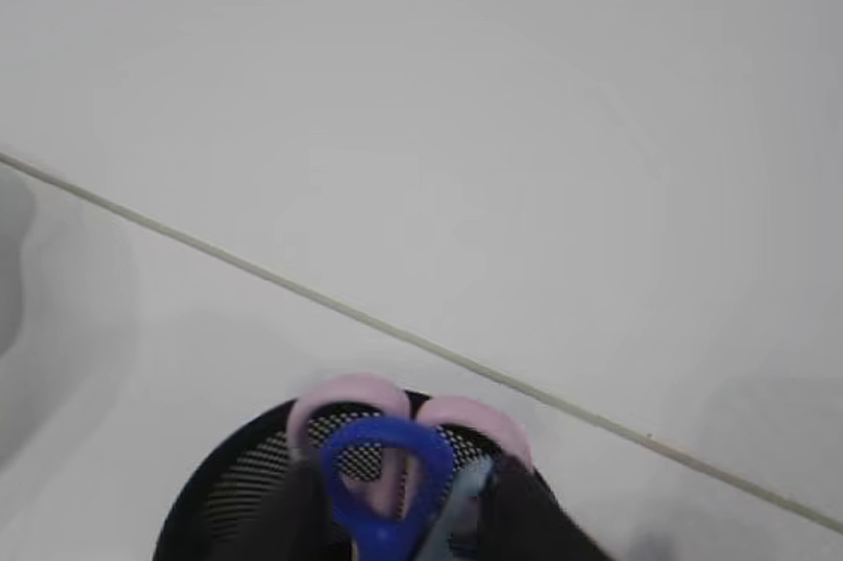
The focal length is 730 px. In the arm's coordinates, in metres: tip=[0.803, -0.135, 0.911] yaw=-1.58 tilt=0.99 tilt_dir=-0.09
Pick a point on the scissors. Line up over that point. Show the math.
Scissors: pixel (383, 503)
Spot straight below the gripper: (381, 533)
Gap right in the picture ≈ 0.001 m
Gap up in the picture ≈ 0.006 m
Picture right, in the arm's axes = (cos(yaw), sin(yaw)) = (cos(-1.58), sin(-1.58)) = (-0.009, -1.000)
Picture up, in the arm's axes = (-sin(yaw), cos(yaw)) = (1.000, -0.009)
Move = gap right × picture right + gap up × picture up = 0.001 × (-0.009, -1.000) + 0.006 × (1.000, -0.009) = (0.006, -0.001) m
New position = tip + move = (0.803, -0.135) + (0.006, -0.001) = (0.809, -0.136) m
Distance to move = √(0.006² + (-0.001)²) = 0.006 m
Lined up before the move (within 0.02 m)? 0.006 < 0.02, so yes
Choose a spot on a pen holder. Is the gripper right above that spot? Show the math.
Pen holder: pixel (227, 497)
Spot straight below the gripper: (381, 533)
Gap right in the picture ≈ -0.031 m
Gap up in the picture ≈ 0.009 m
Picture right, in the arm's axes = (cos(yaw), sin(yaw)) = (cos(-1.58), sin(-1.58)) = (-0.009, -1.000)
Picture up, in the arm's axes = (-sin(yaw), cos(yaw)) = (1.000, -0.009)
Move = gap right × picture right + gap up × picture up = -0.031 × (-0.009, -1.000) + 0.009 × (1.000, -0.009) = (0.009, 0.031) m
New position = tip + move = (0.803, -0.135) + (0.009, 0.031) = (0.812, -0.104) m
Distance to move = √(0.009² + 0.031²) = 0.032 m
Lined up (within 0.02 m)? 0.032 ≥ 0.02, so no
